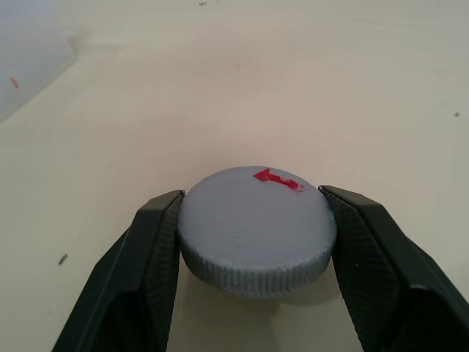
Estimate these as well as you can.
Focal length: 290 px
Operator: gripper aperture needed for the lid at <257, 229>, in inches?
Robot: 1.8 in
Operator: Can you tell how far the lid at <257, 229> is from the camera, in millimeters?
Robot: 80 mm
